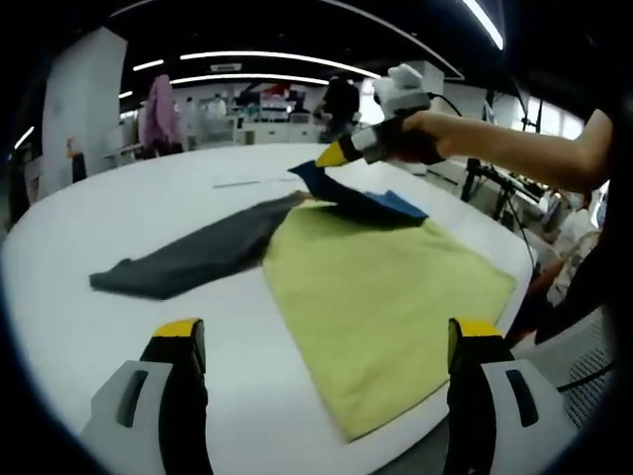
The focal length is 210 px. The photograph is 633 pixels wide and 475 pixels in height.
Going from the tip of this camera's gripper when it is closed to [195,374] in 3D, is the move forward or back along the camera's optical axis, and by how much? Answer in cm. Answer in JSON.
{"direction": "back", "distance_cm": 6.6}

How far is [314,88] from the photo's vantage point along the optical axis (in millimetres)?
5083

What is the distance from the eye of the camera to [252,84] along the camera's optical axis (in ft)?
15.164

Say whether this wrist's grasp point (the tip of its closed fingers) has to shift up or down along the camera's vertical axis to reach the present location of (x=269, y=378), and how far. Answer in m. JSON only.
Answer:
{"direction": "down", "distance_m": 0.069}

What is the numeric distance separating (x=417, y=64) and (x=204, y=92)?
545.3 centimetres

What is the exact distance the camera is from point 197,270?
0.742 feet

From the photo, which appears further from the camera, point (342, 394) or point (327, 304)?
point (327, 304)

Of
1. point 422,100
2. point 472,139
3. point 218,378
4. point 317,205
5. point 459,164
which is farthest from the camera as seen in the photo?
point 459,164

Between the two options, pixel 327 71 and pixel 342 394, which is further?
pixel 327 71

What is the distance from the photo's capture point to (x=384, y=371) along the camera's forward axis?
0.153 metres

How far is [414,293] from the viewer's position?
0.790ft

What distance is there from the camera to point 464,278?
0.888 feet

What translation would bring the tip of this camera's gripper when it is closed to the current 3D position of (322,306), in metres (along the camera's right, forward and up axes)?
(0.000, 0.090, -0.026)

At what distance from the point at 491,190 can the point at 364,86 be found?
5190mm

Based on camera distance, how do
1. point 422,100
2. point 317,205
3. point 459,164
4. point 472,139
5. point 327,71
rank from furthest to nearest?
point 327,71, point 459,164, point 317,205, point 422,100, point 472,139

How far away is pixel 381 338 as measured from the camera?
184 millimetres

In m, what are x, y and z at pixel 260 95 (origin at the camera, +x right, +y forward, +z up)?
(-1.799, 4.747, 3.853)

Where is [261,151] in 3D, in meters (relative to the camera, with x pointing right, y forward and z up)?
(-0.279, 0.848, 0.360)

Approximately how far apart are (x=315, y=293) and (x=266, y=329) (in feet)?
0.227

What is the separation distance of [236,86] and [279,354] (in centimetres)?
656.2

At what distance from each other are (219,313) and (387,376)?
6.87 inches

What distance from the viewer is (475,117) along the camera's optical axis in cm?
309.3

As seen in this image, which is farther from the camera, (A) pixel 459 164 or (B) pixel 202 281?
(A) pixel 459 164

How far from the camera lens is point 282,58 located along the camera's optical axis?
414.6 centimetres

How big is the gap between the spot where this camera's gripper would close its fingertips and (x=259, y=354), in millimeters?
86

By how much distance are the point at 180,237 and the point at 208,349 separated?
207mm

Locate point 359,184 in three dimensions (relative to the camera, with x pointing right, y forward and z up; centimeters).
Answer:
(9.8, 58.7, 14.1)
